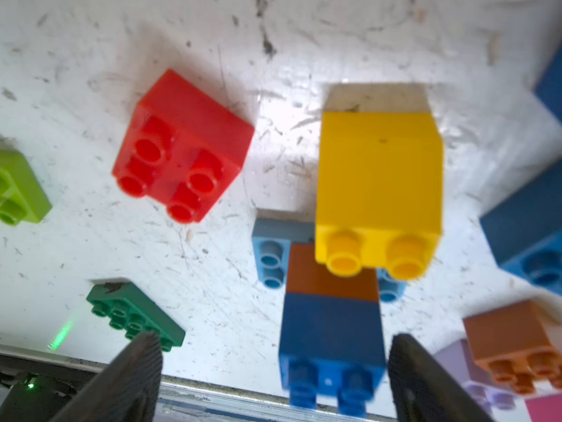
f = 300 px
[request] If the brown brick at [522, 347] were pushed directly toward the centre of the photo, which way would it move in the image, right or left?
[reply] Left.
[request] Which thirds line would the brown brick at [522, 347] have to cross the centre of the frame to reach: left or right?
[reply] Left.
